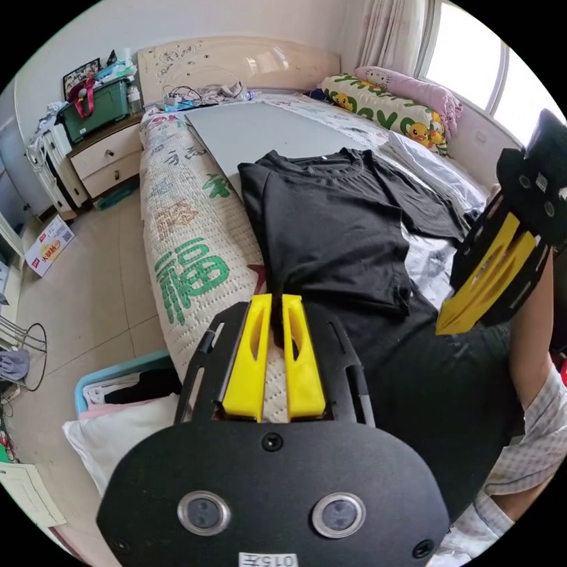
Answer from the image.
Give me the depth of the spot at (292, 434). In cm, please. 4.5 centimeters from the camera.
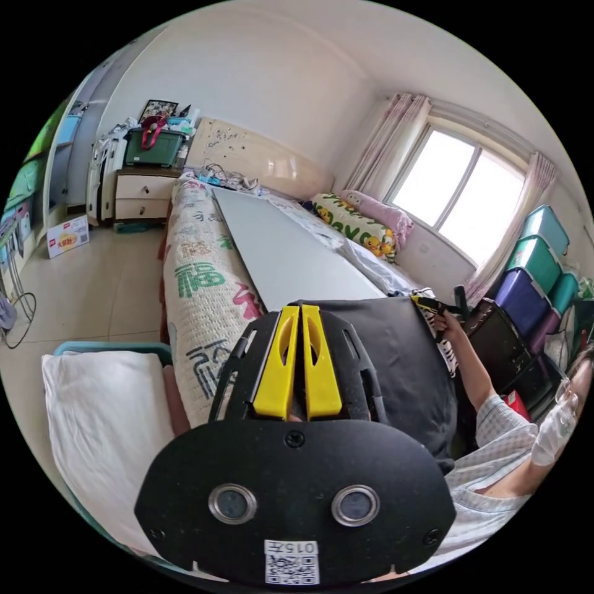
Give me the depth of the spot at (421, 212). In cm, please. 181.7 centimeters from the camera.
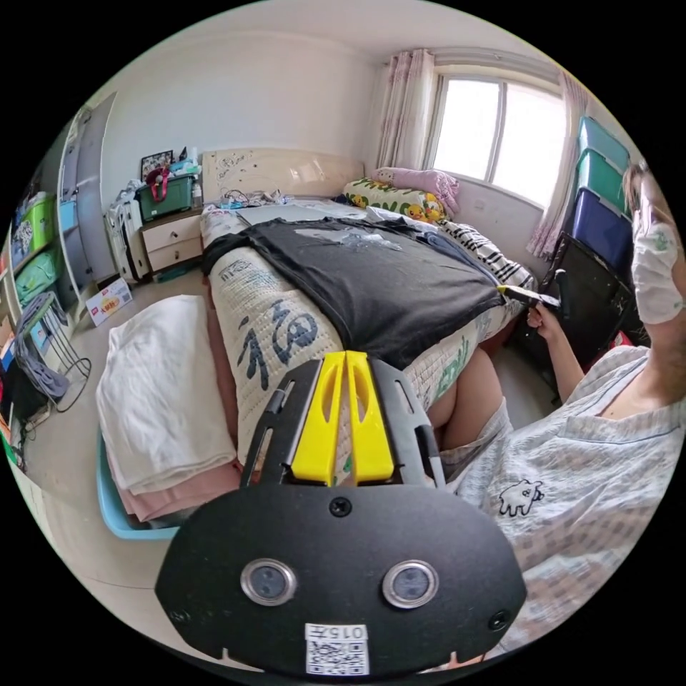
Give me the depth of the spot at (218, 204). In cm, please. 135.8 centimeters from the camera.
